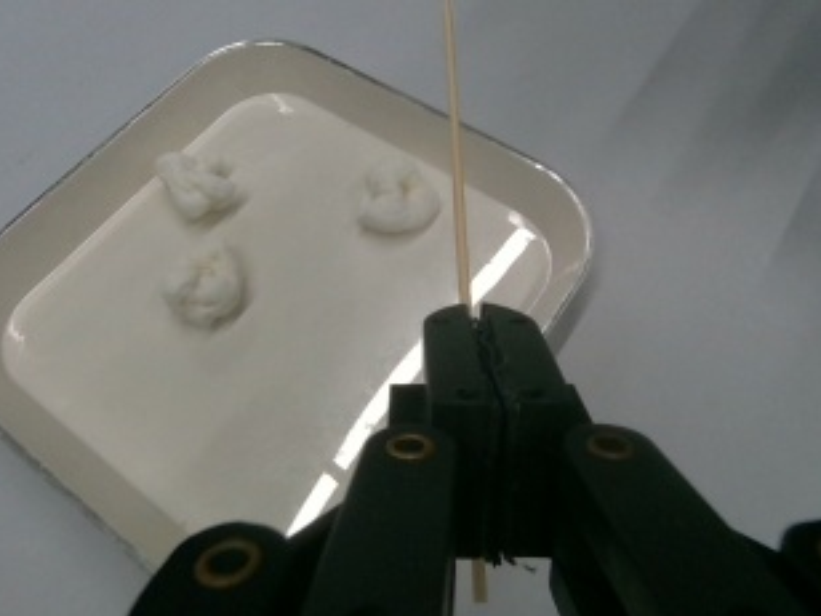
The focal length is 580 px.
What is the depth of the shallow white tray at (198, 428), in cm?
17.0
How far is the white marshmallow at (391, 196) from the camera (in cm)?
18.6
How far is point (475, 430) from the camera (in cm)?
7.9
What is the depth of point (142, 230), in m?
0.191
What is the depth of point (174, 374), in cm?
17.0
